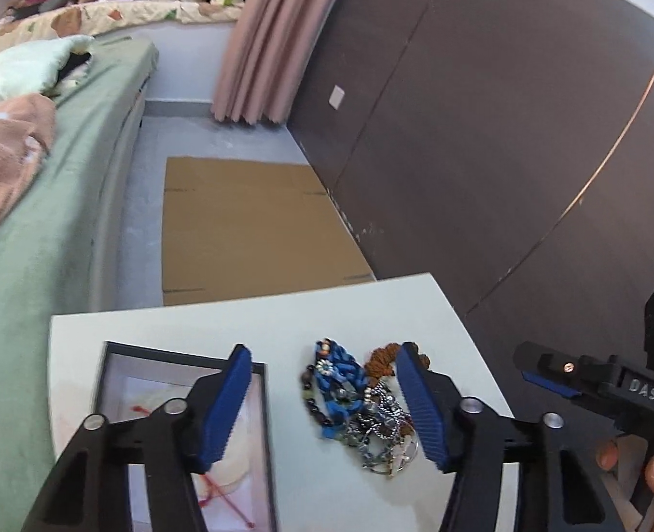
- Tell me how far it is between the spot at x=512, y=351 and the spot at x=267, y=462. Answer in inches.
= 27.0
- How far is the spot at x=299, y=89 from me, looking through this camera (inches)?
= 58.2
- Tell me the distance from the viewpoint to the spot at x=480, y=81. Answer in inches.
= 24.2
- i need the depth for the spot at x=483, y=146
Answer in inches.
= 25.7
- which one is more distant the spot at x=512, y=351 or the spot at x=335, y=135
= spot at x=335, y=135
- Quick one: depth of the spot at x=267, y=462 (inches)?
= 5.5
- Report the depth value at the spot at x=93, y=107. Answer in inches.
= 15.8
